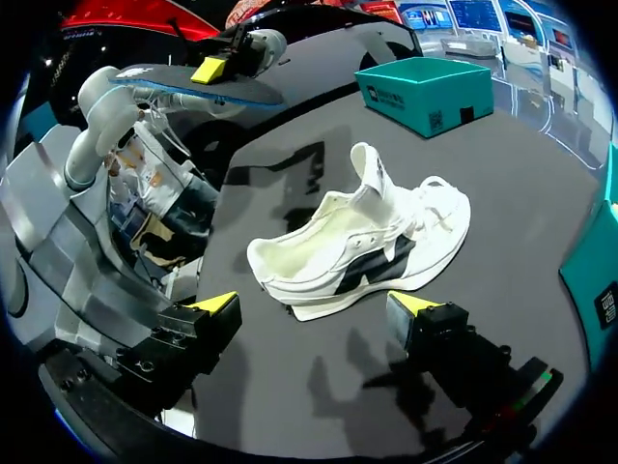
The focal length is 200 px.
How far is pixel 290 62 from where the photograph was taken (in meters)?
1.852

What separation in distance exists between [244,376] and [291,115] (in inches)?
104.46

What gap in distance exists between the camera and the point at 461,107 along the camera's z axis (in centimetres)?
34.1

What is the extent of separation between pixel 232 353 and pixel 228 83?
369 millimetres

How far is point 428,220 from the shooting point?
0.201 meters

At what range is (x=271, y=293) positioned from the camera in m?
0.224

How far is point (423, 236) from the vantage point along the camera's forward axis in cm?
20.2

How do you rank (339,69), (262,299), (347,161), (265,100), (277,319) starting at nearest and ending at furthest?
(265,100) → (277,319) → (262,299) → (347,161) → (339,69)

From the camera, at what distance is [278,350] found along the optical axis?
24.2 centimetres

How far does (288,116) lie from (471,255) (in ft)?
8.553

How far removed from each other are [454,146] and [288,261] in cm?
41.6

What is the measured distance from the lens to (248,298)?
1.067 ft

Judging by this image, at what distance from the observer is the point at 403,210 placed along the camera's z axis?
0.610 ft

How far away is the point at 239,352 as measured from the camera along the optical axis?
0.258 metres

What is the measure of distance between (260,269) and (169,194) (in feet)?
3.651

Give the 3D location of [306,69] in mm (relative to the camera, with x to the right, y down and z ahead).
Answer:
(-55, -1842, 1944)

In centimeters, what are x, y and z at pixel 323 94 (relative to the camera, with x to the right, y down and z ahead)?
(16.1, -162.2, 220.9)

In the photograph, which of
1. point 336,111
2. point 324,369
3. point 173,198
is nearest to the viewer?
point 324,369

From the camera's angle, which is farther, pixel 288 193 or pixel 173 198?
pixel 173 198

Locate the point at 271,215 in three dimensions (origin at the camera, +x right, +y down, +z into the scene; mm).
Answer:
(-88, -18, 452)

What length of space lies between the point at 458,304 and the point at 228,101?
1.068 ft

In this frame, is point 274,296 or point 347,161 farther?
point 347,161

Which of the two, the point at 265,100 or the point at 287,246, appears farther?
the point at 287,246
